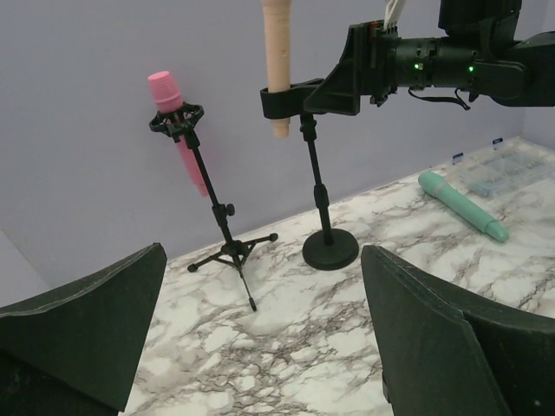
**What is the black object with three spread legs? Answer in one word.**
Tripod

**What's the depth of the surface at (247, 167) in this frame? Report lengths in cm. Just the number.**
71.7

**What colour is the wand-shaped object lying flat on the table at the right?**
It is green.

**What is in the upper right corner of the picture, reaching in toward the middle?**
It is a black robot arm with a gripper.

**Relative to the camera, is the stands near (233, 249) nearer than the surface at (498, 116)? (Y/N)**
Y

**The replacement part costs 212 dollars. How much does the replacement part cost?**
The replacement part costs 212 dollars.

